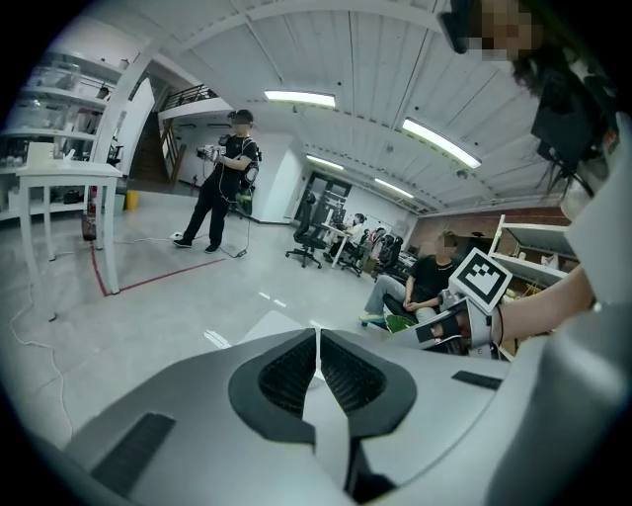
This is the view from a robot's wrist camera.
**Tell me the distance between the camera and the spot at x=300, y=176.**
4.95 m.

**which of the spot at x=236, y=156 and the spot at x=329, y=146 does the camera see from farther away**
The spot at x=329, y=146.

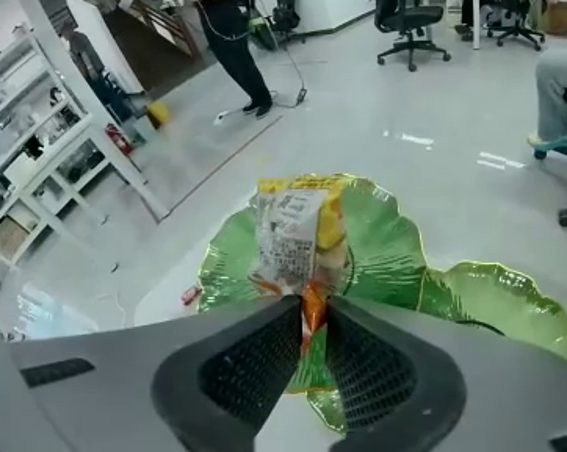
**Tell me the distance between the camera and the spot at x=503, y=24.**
1.25 m.

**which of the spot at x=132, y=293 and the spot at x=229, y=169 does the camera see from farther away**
The spot at x=229, y=169.

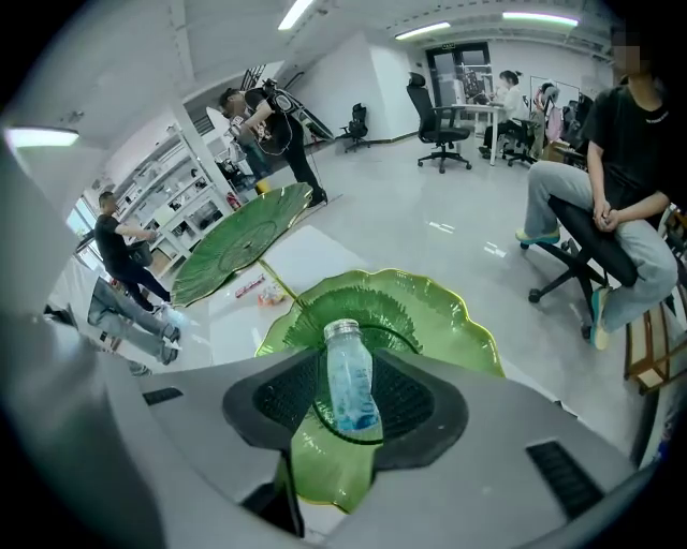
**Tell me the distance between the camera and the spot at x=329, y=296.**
0.17 m.

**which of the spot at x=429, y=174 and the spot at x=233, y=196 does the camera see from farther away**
The spot at x=233, y=196.

